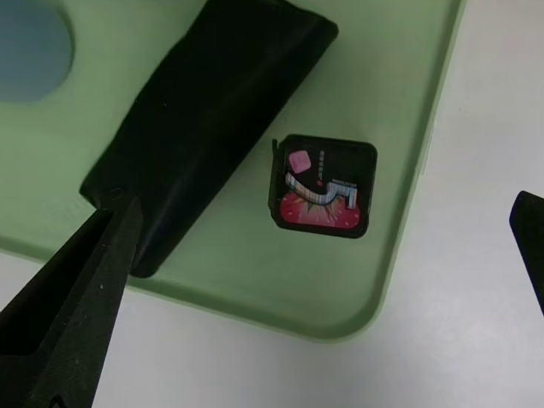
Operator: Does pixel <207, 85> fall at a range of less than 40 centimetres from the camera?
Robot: yes
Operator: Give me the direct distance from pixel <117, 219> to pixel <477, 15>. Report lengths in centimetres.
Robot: 24.5 centimetres
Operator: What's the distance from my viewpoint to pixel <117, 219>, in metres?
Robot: 0.103 metres
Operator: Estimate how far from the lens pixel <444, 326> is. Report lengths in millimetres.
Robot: 283 millimetres
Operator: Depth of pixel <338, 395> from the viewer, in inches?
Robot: 11.7 inches
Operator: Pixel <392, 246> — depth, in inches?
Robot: 11.1 inches
